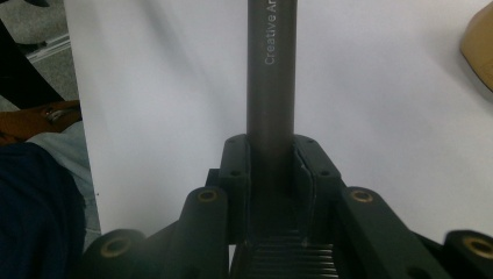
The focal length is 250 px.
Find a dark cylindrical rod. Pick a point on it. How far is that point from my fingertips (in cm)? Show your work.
Where the fingertips would meet: at (266, 153), depth ≈ 11.2 cm
Dark cylindrical rod: at (271, 13), depth ≈ 7.3 cm
Ahead = object depth - fingertip depth = 7.3 - 11.2 = -3.9 cm
Right of the fingertips ≈ -0.1 cm
Down from the fingertips ≈ -4.3 cm
Distance = √(ahead² + right² + down²) = √((-3.9)² + (-0.1)² + (-4.3)²) = 5.8 cm
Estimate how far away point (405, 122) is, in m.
0.19
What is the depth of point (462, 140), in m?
0.18
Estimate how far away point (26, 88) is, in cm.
41.7
